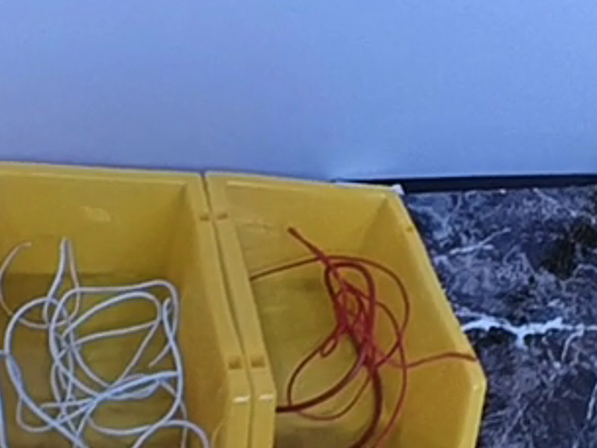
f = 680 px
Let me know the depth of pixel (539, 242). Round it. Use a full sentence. In camera coordinates, pixel (539, 242) has a depth of 56 cm.
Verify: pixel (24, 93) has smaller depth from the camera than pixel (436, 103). Yep
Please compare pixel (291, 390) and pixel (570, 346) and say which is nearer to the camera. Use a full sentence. Comparing pixel (291, 390) with pixel (570, 346), the nearer to the camera is pixel (291, 390).
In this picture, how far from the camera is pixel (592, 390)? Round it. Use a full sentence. The range from the camera to pixel (592, 390) is 45 cm.
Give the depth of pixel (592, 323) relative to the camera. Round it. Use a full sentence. The scene depth at pixel (592, 323) is 50 cm.
